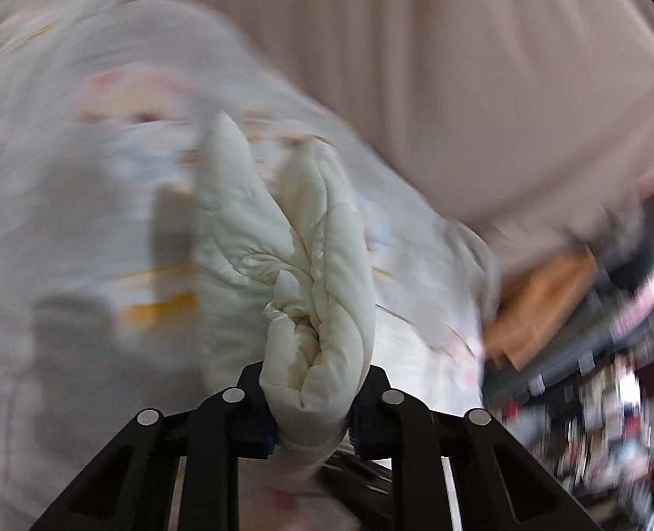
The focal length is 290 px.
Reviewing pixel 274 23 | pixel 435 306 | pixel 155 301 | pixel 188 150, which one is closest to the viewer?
pixel 155 301

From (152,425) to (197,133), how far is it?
0.435 meters

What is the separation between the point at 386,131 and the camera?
2.116 feet

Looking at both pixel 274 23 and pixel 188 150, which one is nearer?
pixel 188 150

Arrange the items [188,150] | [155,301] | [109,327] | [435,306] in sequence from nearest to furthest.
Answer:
[109,327] → [155,301] → [188,150] → [435,306]

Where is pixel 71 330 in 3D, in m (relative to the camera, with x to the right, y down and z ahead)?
(-0.216, 0.055, 0.167)

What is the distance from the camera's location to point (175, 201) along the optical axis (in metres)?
0.308

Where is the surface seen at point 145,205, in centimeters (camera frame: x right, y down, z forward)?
(-20.5, -6.8, 27.4)

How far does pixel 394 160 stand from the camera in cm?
71.8

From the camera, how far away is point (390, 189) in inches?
27.89

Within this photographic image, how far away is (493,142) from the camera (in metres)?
0.585

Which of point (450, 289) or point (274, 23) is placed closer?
point (274, 23)

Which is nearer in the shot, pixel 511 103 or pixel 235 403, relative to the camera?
pixel 235 403

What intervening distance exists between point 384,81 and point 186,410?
26.21 inches

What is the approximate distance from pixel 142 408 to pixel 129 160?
0.930ft

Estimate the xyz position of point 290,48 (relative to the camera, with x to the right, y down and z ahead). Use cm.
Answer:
(-7.3, -47.3, 49.5)

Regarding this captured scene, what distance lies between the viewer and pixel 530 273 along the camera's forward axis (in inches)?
31.48

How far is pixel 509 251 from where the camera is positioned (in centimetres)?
79.0

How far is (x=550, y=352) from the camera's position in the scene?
77.0cm

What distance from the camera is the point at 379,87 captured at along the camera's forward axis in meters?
0.542

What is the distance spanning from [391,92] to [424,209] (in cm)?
36.0

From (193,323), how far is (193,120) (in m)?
0.327
